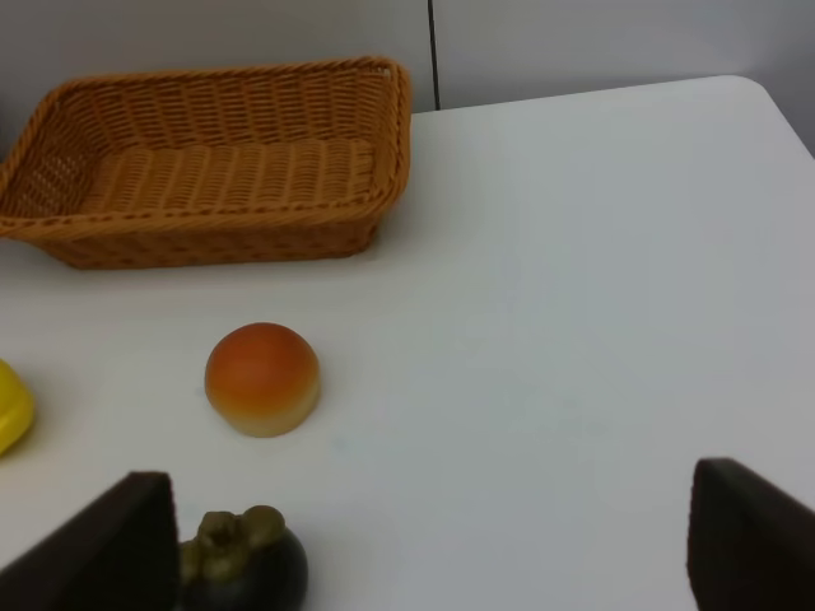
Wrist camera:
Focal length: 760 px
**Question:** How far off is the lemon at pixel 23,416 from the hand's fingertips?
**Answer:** 40.7 centimetres.

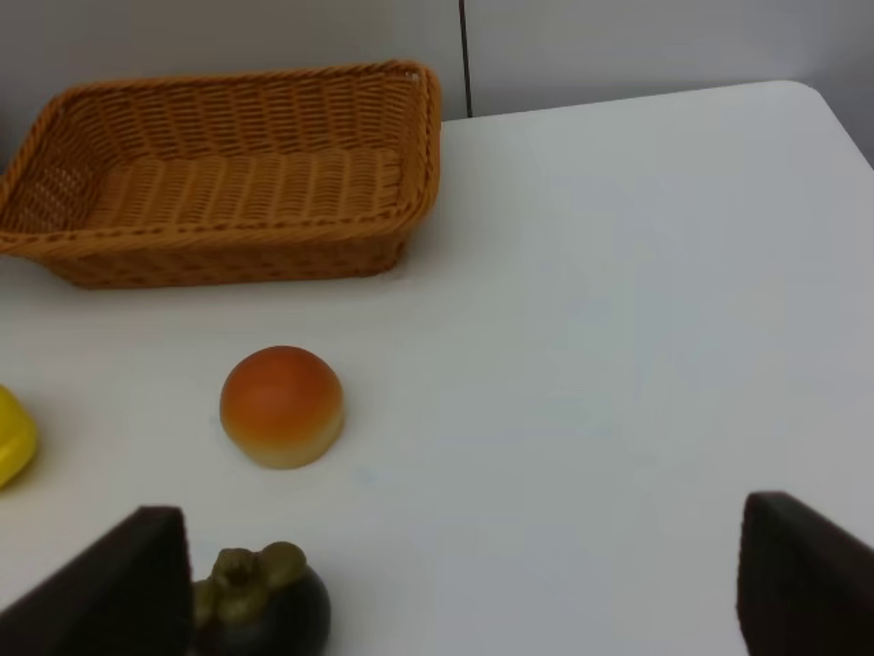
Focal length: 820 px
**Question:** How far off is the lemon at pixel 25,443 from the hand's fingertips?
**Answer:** 40.6 centimetres.

